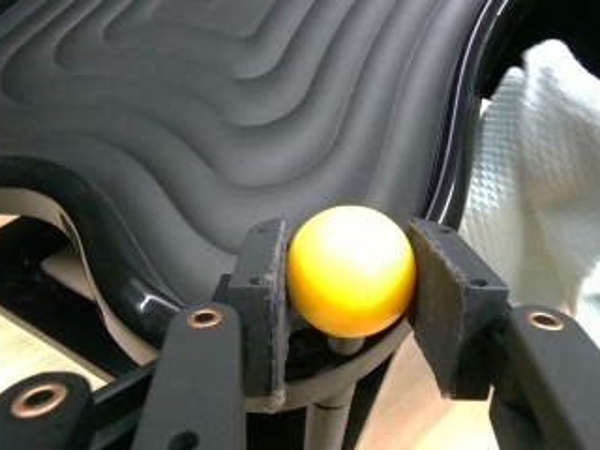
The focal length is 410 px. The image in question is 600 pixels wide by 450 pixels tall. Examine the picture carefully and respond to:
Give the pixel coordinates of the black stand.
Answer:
[0, 272]

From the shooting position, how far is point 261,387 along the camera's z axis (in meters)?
0.075

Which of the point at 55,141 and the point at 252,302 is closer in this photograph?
the point at 252,302

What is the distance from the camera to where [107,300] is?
10.3 cm

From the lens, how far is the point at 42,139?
16.7cm

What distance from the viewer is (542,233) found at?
0.461ft

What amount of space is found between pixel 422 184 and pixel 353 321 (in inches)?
2.79

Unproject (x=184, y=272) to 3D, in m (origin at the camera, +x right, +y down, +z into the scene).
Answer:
(-0.033, 0.014, 0.117)

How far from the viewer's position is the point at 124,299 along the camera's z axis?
0.102 meters

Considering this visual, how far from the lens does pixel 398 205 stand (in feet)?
0.442

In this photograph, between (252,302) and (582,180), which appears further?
(582,180)

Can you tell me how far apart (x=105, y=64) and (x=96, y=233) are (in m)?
0.108

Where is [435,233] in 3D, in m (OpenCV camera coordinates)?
(0.030, 0.002, 0.088)

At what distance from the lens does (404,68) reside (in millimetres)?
178

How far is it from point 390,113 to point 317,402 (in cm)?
11.1

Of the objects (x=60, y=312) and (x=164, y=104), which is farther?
(x=60, y=312)

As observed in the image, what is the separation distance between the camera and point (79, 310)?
236 mm

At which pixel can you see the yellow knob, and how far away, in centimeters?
(349, 270), 8.3 centimeters

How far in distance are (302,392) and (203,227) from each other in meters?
0.062
